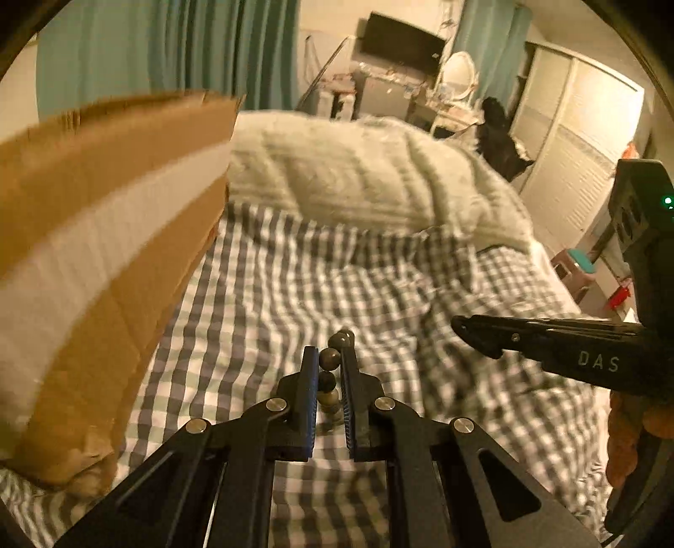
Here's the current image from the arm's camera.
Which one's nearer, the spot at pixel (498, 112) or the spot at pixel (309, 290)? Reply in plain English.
The spot at pixel (309, 290) is closest.
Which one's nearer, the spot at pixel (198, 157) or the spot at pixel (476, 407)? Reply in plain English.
The spot at pixel (198, 157) is closest.
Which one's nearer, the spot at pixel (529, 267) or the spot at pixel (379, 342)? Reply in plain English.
The spot at pixel (379, 342) is closest.
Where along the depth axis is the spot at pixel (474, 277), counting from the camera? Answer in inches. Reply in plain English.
Depth: 11.3 inches.
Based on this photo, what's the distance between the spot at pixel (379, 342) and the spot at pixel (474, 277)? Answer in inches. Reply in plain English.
It's about 6.0 inches.
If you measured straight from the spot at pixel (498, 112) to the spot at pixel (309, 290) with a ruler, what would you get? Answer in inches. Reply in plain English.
Estimated: 117.2 inches.
